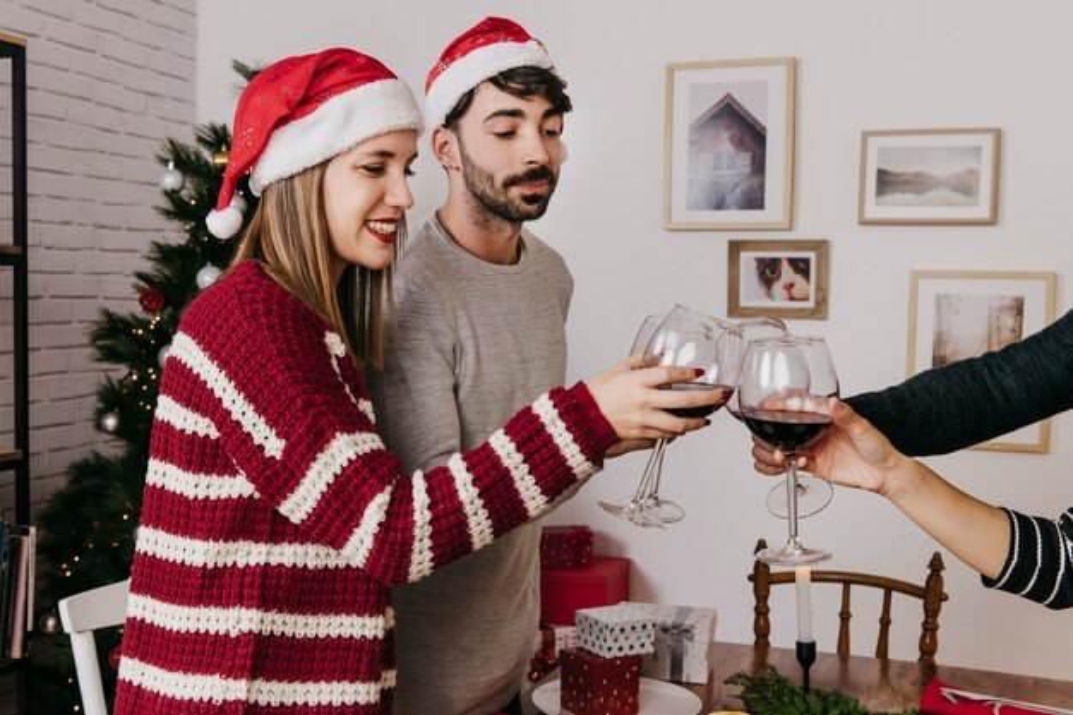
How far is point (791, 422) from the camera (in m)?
1.223
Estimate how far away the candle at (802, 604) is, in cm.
170.0
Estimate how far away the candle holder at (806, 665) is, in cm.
172.0
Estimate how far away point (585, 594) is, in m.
3.188
